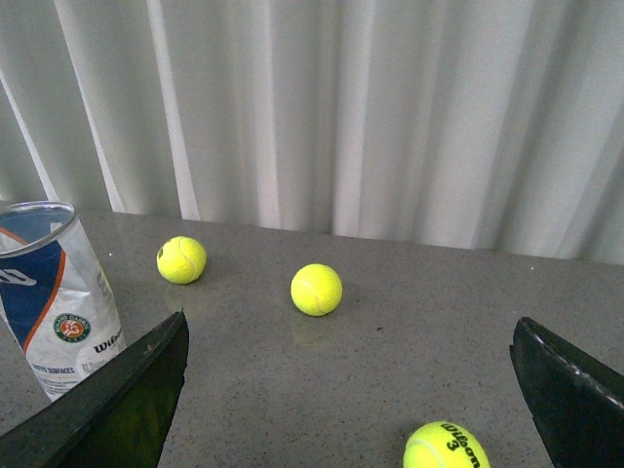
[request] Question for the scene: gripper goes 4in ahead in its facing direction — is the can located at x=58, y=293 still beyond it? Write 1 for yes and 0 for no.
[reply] 1
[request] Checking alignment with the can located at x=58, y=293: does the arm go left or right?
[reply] left
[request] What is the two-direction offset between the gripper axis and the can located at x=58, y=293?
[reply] 7.9in to the left; 4.4in down
